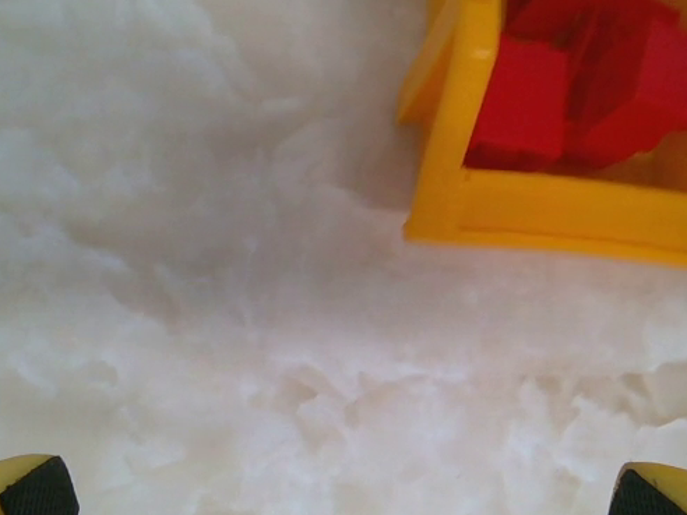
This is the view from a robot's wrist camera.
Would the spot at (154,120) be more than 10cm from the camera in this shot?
Yes

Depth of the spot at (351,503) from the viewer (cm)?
19.2cm

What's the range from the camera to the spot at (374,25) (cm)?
22.5cm

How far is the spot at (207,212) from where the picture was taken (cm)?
20.1cm

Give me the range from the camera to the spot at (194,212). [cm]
20.1cm

